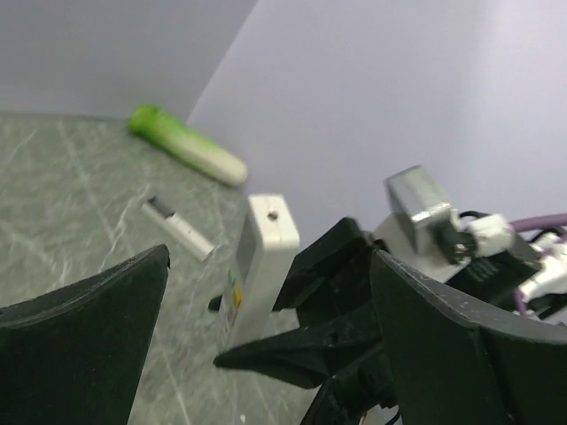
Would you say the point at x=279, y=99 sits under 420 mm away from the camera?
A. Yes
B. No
B
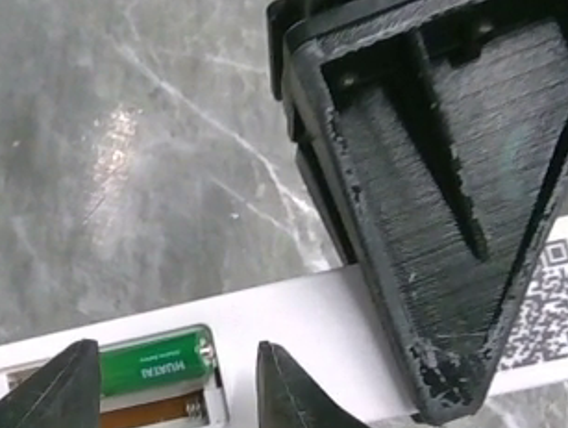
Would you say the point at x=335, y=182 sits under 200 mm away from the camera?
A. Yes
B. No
A
